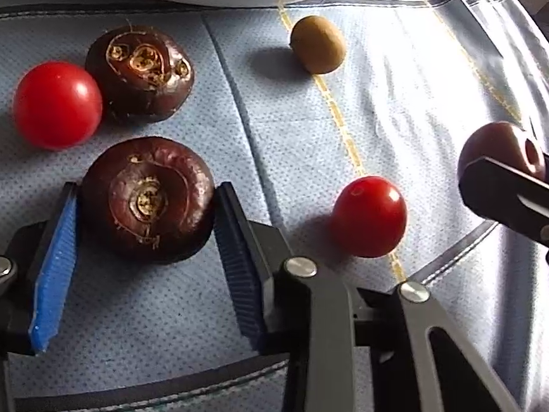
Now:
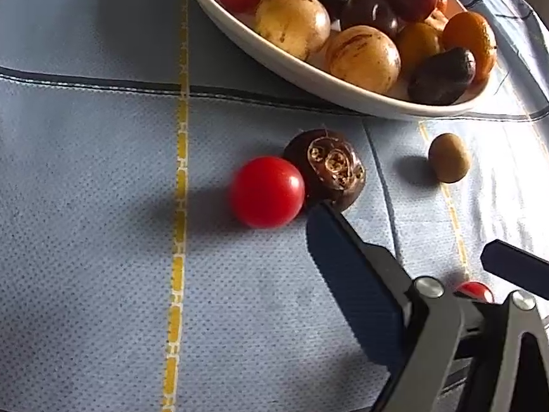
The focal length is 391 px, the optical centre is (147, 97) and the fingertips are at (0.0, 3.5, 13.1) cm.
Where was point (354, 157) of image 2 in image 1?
[171, 51]
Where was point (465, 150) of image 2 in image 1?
[337, 33]
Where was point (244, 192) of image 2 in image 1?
[27, 109]
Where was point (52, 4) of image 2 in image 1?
out of view
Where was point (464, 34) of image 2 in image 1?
out of view
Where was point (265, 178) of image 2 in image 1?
[46, 89]
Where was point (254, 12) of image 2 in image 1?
out of view
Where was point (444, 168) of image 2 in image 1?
[312, 56]
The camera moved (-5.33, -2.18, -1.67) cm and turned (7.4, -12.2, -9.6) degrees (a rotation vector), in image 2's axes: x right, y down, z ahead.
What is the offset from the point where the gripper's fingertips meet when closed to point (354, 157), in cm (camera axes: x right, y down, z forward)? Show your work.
Match in image 1: (171, 51)
Lens distortion: too large to triangulate
Depth by eye: about 15.8 cm
Right of the camera: about 9.4 cm
Down from the camera: about 2.7 cm
From the fingertips = (right, down, depth) - fingertips = (9.4, 2.7, 15.8) - (0.0, 3.5, 13.1) = (9.4, -0.8, 2.7) cm
If I closed now, would that point be between the fingertips? no
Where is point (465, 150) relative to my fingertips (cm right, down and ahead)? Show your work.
Match in image 1: (337, 33)
Lens distortion: too large to triangulate
Depth by eye: about 16.2 cm
Right of the camera: about 17.7 cm
Down from the camera: about 2.9 cm
From the fingertips = (right, down, depth) - fingertips = (17.7, 2.9, 16.2) - (0.0, 3.5, 13.1) = (17.7, -0.6, 3.1) cm
If I closed now, would that point be between the fingertips? no
